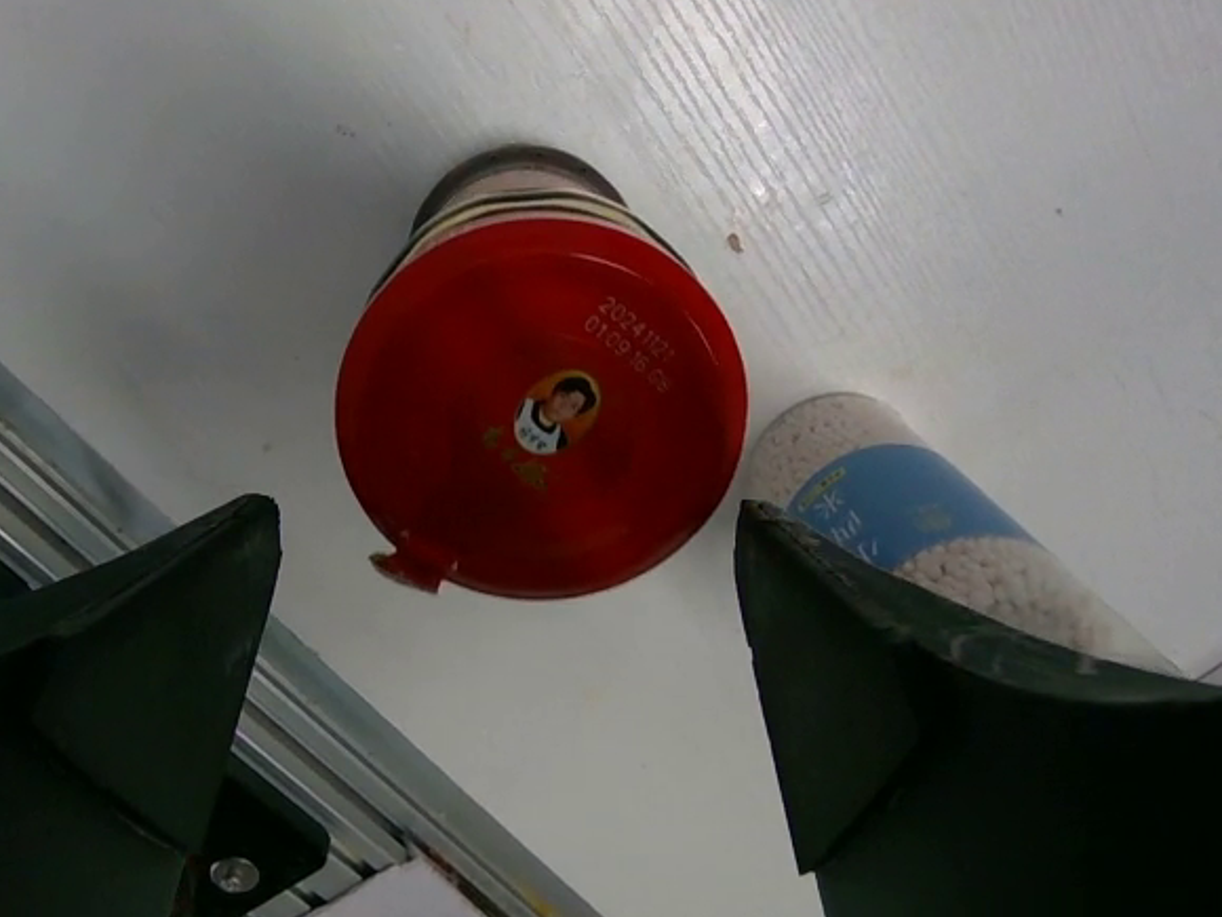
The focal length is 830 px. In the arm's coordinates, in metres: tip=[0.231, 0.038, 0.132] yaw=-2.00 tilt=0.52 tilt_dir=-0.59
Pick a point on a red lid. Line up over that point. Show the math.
Red lid: at (540, 388)
Going straight down, the gripper lands at: (502, 516)
Offset right in the picture: about 0.005 m
Offset up in the picture: about 0.029 m
Picture right, in the arm's axes = (cos(yaw), sin(yaw)) = (cos(-2.00), sin(-2.00)) = (-0.416, -0.909)
Picture up, in the arm's axes = (-sin(yaw), cos(yaw)) = (0.909, -0.416)
Move = offset right * picture right + offset up * picture up = 0.005 * (-0.416, -0.909) + 0.029 * (0.909, -0.416) = (0.024, -0.017) m
New position = tip + move = (0.231, 0.038) + (0.024, -0.017) = (0.255, 0.021) m
Distance to move = sqrt(0.024^2 + (-0.017)^2) = 0.029 m
Lined up before the move (within 0.02 m)? 0.029 >= 0.02, so no
